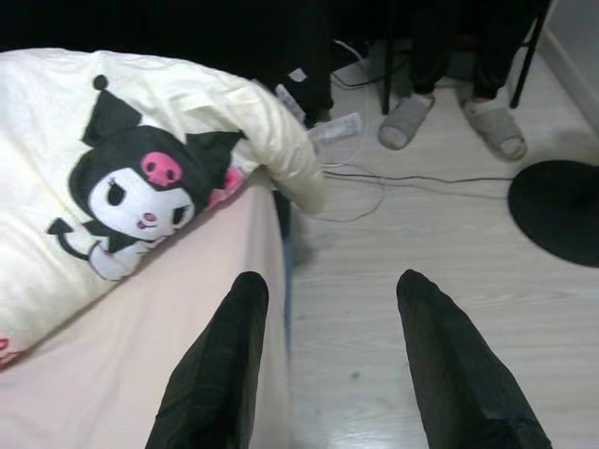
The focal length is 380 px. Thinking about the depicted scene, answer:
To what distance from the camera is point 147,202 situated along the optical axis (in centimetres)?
39.5

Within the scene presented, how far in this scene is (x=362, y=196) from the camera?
105.3cm

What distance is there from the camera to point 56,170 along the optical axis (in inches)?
15.67

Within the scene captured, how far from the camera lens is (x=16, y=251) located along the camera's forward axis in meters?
0.36

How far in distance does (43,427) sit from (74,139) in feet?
0.94

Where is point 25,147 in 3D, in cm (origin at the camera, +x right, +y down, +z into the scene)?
(-30.2, -8.2, 41.1)

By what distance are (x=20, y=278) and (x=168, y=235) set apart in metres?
0.14

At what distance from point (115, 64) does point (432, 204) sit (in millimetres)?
823

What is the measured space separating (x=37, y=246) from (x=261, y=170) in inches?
10.80

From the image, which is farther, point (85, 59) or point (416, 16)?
point (416, 16)

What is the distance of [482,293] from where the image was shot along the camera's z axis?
0.88 m

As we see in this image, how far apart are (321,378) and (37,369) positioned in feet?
1.83

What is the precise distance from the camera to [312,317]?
876mm

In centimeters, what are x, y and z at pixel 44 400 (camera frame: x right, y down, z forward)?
(-24.6, 17.0, 36.0)

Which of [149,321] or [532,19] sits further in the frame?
[532,19]

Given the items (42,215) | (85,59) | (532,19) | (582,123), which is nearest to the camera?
(42,215)

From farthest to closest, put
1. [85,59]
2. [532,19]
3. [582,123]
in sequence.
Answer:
1. [582,123]
2. [532,19]
3. [85,59]

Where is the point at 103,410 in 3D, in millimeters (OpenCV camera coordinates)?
(-188, 177, 355)

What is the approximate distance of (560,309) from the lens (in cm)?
84.8

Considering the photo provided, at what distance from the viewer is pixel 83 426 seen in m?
0.35

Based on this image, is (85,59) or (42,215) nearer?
(42,215)

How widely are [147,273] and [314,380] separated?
0.51 m

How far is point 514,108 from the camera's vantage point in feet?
3.99
